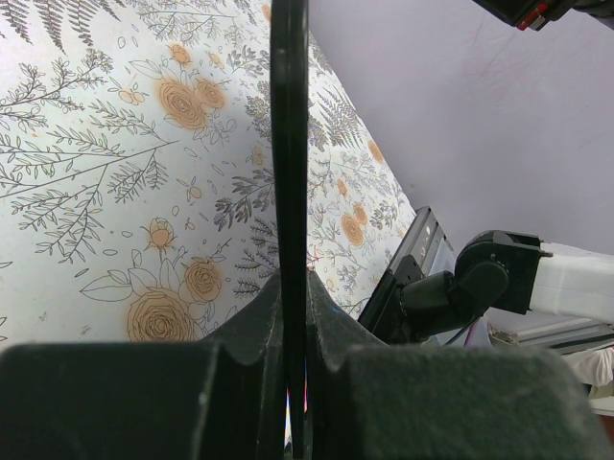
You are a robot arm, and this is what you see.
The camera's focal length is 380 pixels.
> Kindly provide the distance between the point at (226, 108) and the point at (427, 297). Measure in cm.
roughly 27.4 cm
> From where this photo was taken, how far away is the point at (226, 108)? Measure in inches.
roughly 13.0 in
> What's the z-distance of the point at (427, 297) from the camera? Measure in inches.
roughly 15.6 in
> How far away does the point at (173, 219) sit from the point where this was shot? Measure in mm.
roughly 237 mm
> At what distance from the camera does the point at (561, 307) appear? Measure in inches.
roughly 13.0 in
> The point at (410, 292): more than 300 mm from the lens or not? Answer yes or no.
yes
